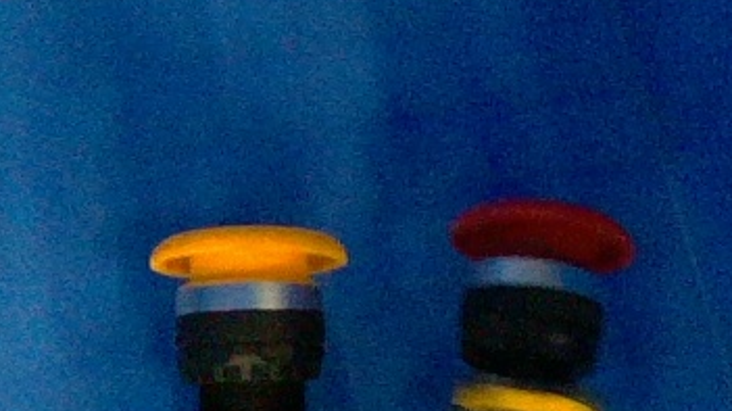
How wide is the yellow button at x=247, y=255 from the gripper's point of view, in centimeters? Something like 1.1 centimeters.
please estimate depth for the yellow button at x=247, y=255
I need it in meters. It's about 0.164 meters away.
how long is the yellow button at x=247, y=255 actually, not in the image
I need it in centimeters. My estimate is 3.9 centimeters.
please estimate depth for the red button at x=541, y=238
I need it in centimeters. Roughly 17.4 centimeters.
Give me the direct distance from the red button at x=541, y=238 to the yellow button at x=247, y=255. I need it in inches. 2.4 inches or so.
